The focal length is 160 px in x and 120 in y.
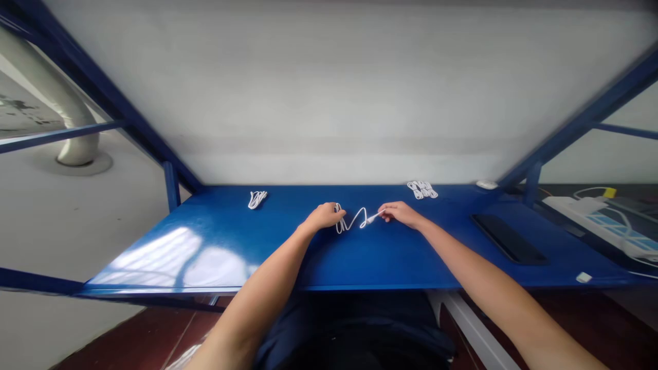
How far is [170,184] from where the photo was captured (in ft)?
1.770

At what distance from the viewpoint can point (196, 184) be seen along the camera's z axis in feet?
1.943

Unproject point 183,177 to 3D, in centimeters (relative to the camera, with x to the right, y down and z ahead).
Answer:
(-50.6, -3.5, 55.4)

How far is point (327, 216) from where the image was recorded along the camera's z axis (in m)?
0.388

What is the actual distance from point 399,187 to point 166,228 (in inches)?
29.00

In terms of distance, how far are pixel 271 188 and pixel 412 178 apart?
525 millimetres

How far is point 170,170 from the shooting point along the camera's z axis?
531 mm

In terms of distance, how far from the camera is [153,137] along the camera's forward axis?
47.7cm

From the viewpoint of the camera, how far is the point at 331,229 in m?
0.433

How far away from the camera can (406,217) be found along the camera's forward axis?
0.388m

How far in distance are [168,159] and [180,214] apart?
0.232m

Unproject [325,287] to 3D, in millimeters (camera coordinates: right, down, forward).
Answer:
(-19, 302, 368)

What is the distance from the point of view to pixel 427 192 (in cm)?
57.4

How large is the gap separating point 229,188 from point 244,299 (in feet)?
1.538

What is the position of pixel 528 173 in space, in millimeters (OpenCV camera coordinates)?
(678, -53, 580)

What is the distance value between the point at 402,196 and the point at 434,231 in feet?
0.690

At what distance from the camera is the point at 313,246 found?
0.404 metres

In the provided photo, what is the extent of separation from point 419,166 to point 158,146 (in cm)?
83.5
